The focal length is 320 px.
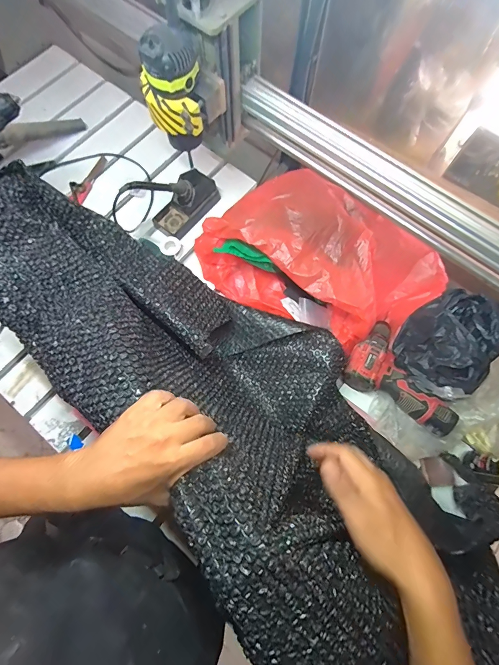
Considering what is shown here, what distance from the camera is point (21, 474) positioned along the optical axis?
0.312 metres

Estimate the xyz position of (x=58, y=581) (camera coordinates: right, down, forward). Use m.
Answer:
(-0.181, 0.237, 0.307)

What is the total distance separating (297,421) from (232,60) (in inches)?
23.21

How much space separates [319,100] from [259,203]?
14.53 inches

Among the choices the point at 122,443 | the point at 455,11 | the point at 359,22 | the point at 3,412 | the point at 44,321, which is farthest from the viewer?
the point at 3,412

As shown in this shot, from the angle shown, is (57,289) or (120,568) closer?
(120,568)

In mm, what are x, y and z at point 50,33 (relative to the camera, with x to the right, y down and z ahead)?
(-565, -849, 918)

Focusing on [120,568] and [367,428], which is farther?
[367,428]

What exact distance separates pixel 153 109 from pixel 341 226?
0.356 m

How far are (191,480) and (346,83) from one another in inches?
35.53

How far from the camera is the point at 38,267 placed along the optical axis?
52.1 centimetres

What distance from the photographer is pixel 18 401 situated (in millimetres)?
615

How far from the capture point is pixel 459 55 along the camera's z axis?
87.8cm

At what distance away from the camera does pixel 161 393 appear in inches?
14.29

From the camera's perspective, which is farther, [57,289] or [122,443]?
[57,289]

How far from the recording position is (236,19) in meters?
0.464

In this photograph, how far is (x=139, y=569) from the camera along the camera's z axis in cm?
37.3

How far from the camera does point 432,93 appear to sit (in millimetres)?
801

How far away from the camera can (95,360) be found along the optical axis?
0.409m

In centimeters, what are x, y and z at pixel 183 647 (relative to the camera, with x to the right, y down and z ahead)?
(-6.6, 31.5, 32.3)

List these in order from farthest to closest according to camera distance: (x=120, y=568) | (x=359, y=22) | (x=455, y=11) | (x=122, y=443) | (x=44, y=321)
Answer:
(x=455, y=11), (x=359, y=22), (x=44, y=321), (x=120, y=568), (x=122, y=443)

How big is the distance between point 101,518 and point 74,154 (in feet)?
2.638

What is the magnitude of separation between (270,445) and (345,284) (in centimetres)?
28.8
